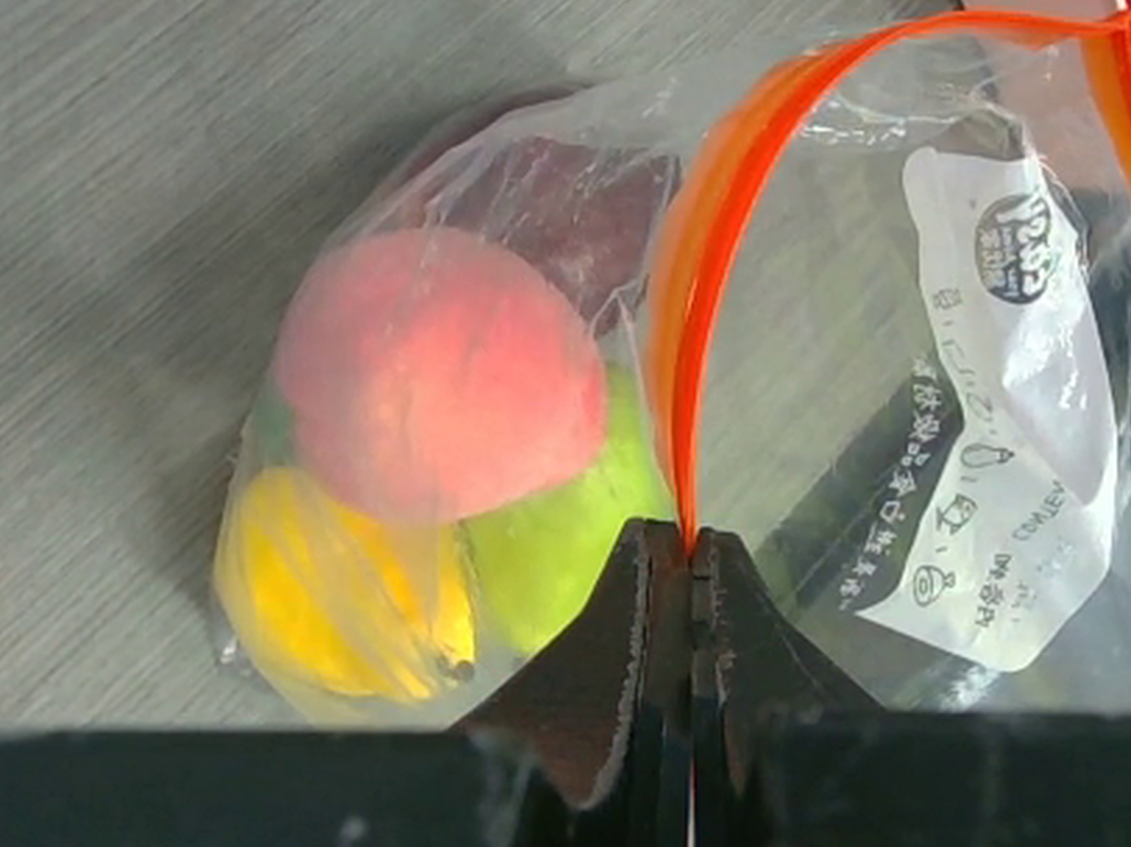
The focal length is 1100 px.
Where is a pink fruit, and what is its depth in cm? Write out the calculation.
Pixel: (438, 374)
Edge pixels: (293, 410), (587, 331)
Apparent size = √((587 − 293)² + (410 − 331)²) = 304 px
Physical size ≈ 6.8 cm
Depth = focal length × physical size / apparent size = 1100 × 6.8 / 304 = 24.6 cm
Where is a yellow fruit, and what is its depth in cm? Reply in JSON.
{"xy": [321, 583], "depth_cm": 27.2}
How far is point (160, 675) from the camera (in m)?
0.33
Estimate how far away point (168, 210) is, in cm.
30.6
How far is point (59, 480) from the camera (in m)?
0.30
